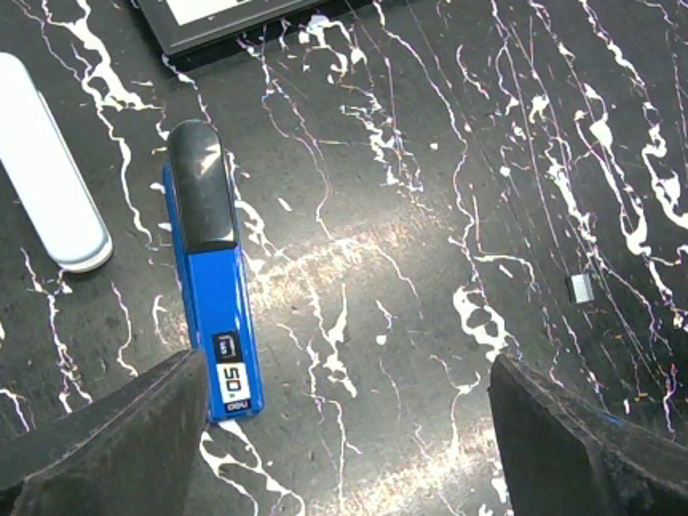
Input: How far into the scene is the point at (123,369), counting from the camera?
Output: 32.7 centimetres
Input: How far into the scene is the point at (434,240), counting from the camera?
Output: 38.0 centimetres
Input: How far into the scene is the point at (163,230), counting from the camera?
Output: 34.7 centimetres
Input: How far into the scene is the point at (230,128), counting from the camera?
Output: 36.8 centimetres
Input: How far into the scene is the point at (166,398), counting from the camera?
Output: 11.7 centimetres
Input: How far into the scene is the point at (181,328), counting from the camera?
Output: 33.7 centimetres
